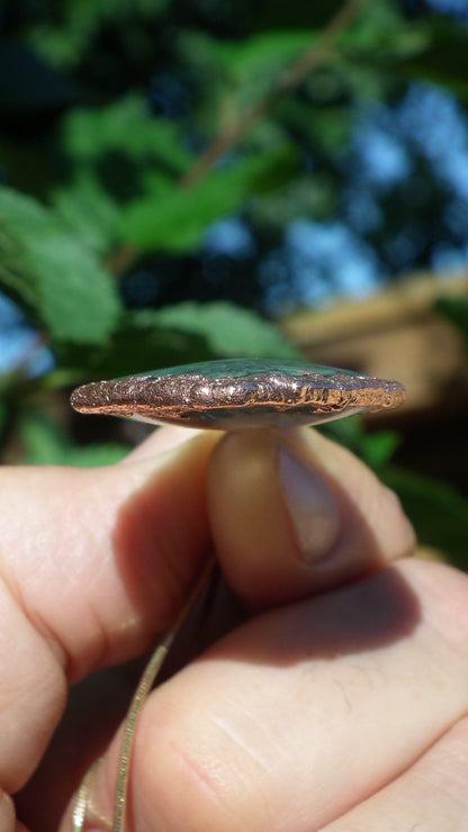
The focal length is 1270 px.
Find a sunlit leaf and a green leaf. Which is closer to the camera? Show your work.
Sunlit leaf: pixel (200, 202), depth ~ 28.9 cm
Green leaf: pixel (180, 340), depth ~ 21.5 cm
Compare the depths: 21.5 < 28.9
Closer to the camera: green leaf
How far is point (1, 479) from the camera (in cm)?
20.1
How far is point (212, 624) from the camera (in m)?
0.23
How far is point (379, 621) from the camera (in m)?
0.21
